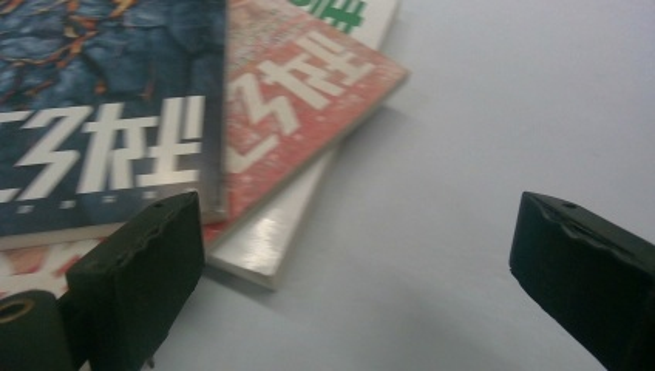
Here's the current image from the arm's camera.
From where the camera is, is pixel column 162, row 125 the more distant one compared to pixel column 402, row 183? Yes or no?
=> No.
What's farther from the viewpoint: pixel column 356, row 65 or pixel column 509, row 87?
=> pixel column 509, row 87
Give the 3D distance separating pixel column 340, row 125 and pixel column 476, row 88. Give it in cm.
=> 9.4
Tell me if pixel column 476, row 88 is beyond 10cm from the camera. Yes or no?
=> Yes.
